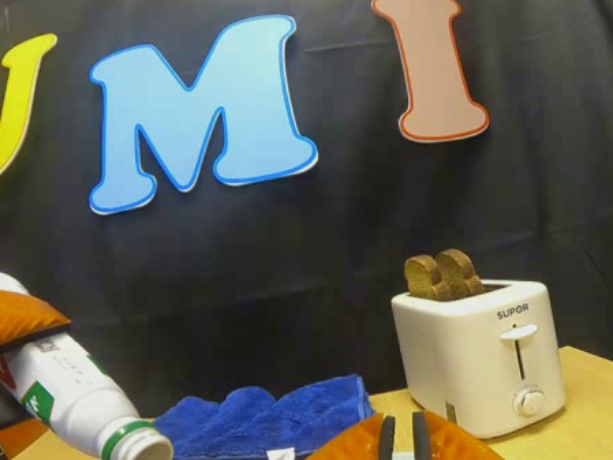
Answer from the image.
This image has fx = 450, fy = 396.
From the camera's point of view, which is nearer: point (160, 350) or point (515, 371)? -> point (515, 371)
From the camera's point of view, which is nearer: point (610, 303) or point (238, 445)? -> point (238, 445)
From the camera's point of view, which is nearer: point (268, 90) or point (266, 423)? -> point (266, 423)
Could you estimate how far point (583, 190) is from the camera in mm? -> 518
